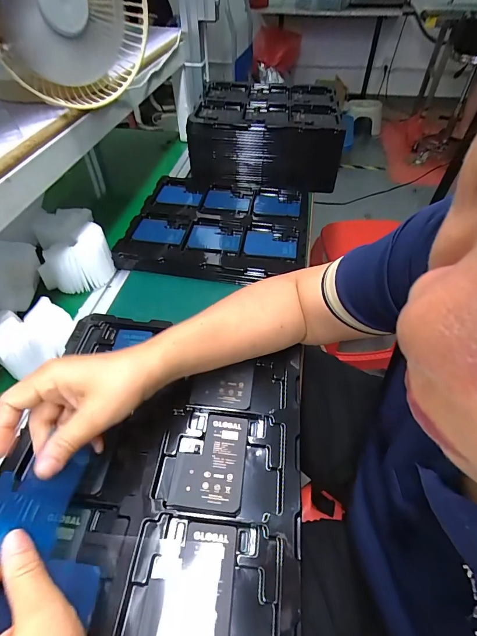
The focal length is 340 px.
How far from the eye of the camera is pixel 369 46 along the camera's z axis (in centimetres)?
200.7

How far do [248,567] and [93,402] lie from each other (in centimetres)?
18.4

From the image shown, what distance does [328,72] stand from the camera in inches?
80.55

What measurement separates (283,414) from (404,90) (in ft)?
8.905

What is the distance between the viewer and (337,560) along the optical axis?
44.6cm

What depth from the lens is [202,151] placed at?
0.690 metres

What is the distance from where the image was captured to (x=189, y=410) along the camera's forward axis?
360 millimetres

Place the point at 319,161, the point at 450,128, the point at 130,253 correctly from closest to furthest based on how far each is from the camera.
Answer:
the point at 130,253
the point at 319,161
the point at 450,128

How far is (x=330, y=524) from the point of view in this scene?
1.675 ft

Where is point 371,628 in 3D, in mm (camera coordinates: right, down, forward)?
(149, 347, 376)

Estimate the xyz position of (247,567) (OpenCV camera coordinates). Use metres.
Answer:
(0.007, 0.203, 0.274)

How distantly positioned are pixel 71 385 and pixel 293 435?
21.2cm

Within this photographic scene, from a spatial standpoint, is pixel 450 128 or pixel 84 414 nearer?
pixel 84 414

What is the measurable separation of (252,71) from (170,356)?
224.5 centimetres

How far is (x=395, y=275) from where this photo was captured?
29.6 cm

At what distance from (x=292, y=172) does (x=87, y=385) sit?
61.4 centimetres

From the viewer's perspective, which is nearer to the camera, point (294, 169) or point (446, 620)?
point (446, 620)

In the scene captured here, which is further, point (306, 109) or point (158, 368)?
point (306, 109)

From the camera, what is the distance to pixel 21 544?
0.222 metres

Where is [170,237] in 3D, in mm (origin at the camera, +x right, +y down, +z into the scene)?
(-121, -144, 601)

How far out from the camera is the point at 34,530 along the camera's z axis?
11.36 inches

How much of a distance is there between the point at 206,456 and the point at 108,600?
0.129 m

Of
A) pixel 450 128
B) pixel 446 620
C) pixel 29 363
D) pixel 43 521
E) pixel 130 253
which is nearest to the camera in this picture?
pixel 446 620
